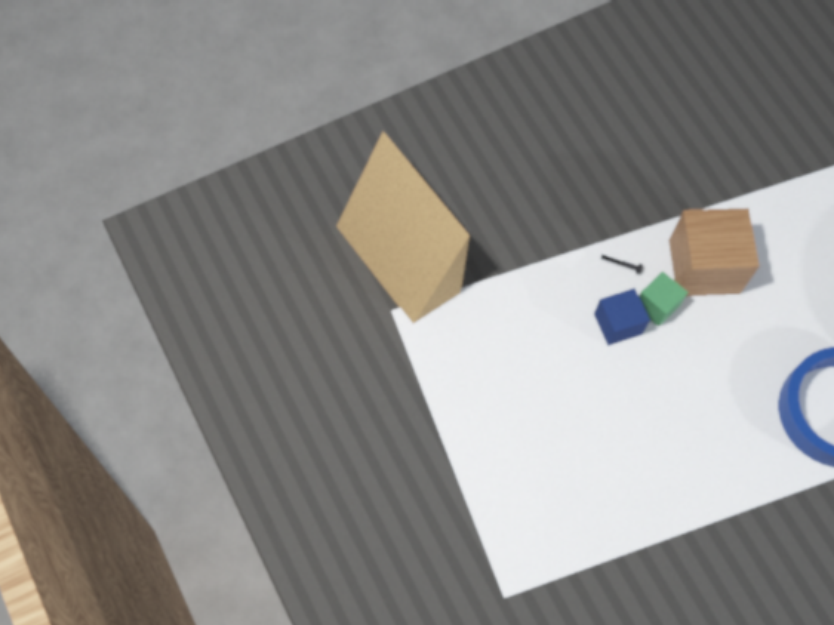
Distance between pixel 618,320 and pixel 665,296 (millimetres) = 46
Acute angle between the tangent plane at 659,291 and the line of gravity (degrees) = 90
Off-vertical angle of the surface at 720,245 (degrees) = 90
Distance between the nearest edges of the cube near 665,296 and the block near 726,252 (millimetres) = 4
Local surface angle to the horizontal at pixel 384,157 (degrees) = 65
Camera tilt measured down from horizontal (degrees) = 66
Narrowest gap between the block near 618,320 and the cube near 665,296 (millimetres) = 4
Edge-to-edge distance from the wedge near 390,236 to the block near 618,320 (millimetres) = 110
